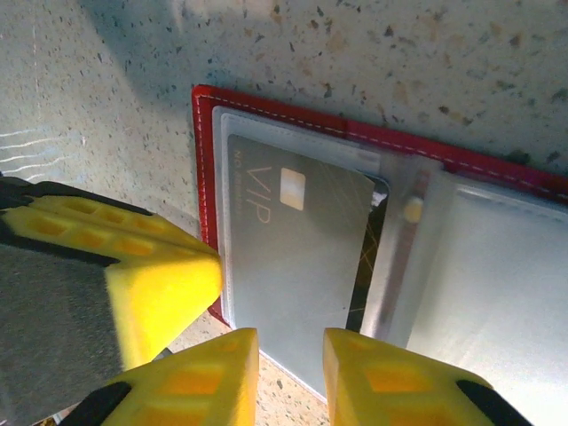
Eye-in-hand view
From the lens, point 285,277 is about 11.4 cm away.
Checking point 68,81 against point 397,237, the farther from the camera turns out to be point 68,81.
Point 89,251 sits 9.2 cm from the camera.
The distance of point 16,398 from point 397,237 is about 10.8 cm.
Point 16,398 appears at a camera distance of 9.2 cm.
